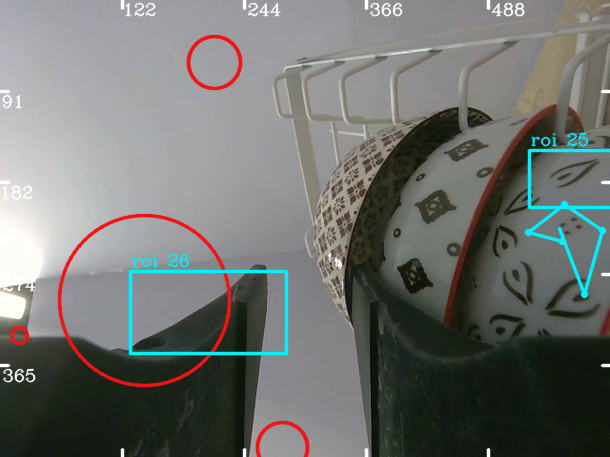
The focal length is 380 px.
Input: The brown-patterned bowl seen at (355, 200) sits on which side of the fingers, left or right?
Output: Right.
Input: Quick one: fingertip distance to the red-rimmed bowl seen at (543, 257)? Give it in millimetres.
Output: Approx. 85 mm.
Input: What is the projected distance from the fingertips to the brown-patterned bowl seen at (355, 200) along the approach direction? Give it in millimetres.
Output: Approx. 13 mm.
